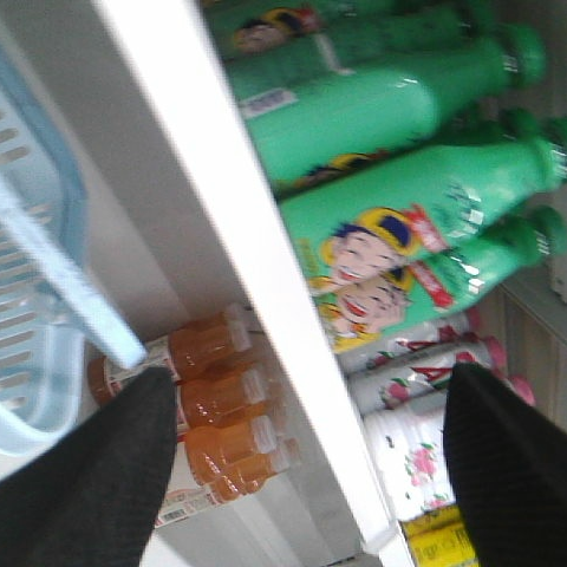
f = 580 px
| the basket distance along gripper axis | 0.239 m |
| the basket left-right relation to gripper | left |
